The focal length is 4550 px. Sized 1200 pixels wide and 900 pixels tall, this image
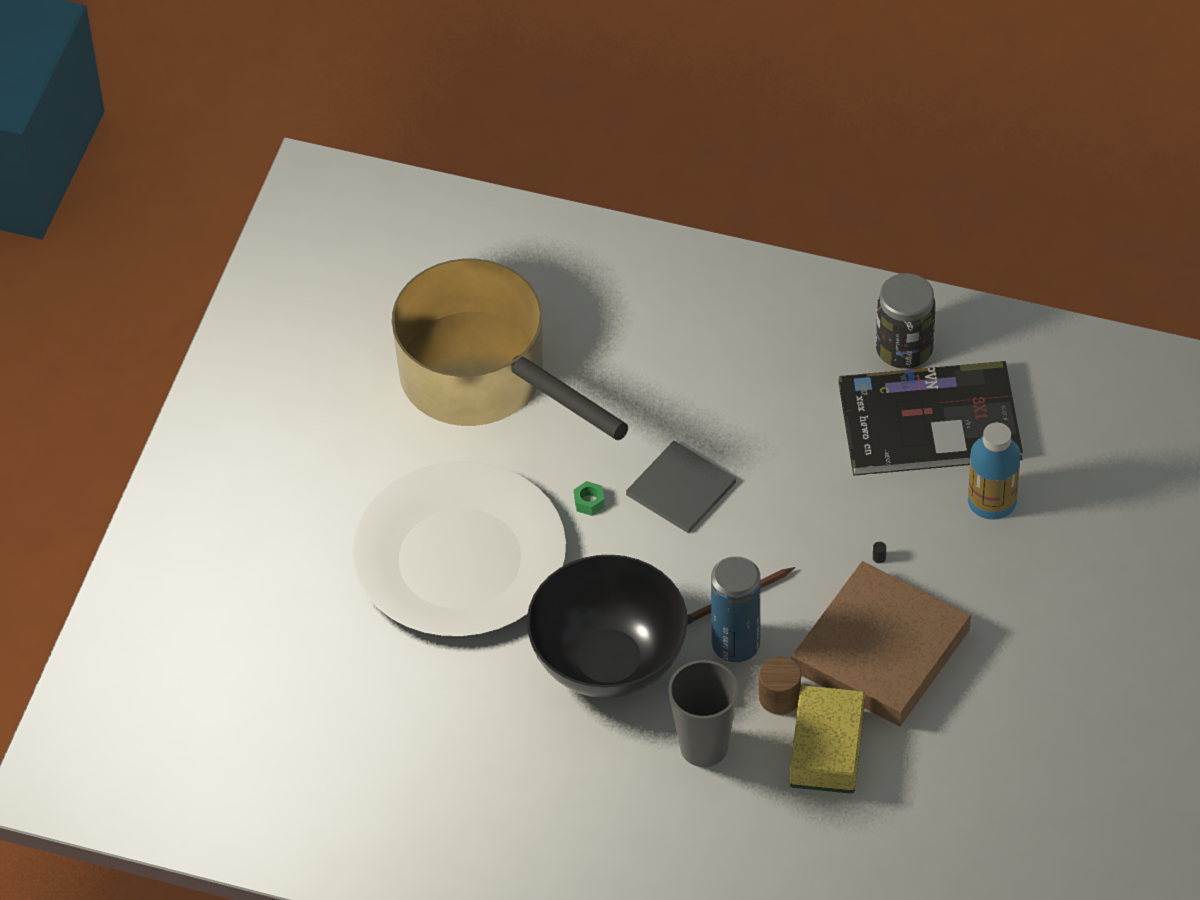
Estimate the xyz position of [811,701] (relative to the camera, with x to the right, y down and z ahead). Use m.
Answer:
(0.227, 0.269, 4.875)

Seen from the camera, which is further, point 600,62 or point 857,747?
point 600,62

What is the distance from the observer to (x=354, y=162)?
17.691ft

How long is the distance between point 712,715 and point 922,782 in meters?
0.251

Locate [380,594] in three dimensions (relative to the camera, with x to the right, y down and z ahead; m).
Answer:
(-0.241, 0.159, 4.998)

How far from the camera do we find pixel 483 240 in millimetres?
5316

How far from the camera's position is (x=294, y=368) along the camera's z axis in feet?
17.097

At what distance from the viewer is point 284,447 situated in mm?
5144

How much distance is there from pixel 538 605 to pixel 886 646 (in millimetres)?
380

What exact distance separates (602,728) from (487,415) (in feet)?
1.419

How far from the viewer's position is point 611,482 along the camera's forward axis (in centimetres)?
510.4

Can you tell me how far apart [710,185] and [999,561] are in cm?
153.2

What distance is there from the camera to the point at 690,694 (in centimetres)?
485.5

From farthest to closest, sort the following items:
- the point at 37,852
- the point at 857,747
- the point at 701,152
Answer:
the point at 701,152 → the point at 37,852 → the point at 857,747

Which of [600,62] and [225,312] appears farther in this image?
[600,62]

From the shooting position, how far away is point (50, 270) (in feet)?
20.948

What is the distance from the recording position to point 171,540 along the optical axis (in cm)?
507.1
